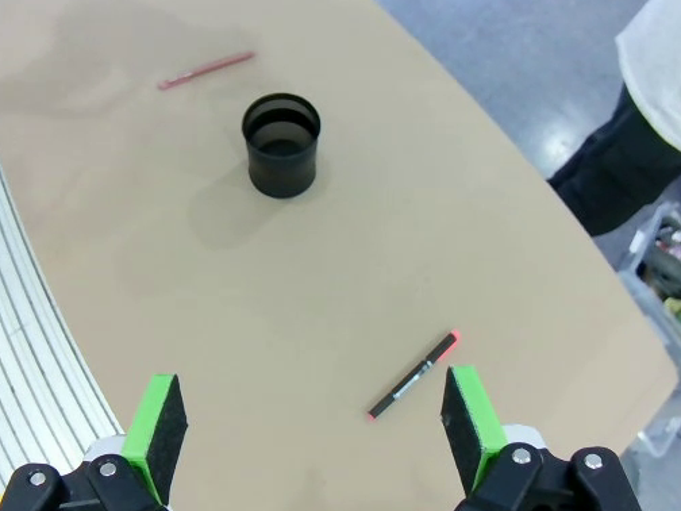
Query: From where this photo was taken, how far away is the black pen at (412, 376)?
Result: Close to 51.5cm.
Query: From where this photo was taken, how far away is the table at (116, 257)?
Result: Close to 53.4cm.
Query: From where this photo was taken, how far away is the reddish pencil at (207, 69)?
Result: Close to 62.7cm.
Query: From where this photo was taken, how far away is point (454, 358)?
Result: Close to 53.5cm.
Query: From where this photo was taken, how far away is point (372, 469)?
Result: Close to 48.9cm.
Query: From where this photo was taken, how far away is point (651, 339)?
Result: Close to 56.5cm.
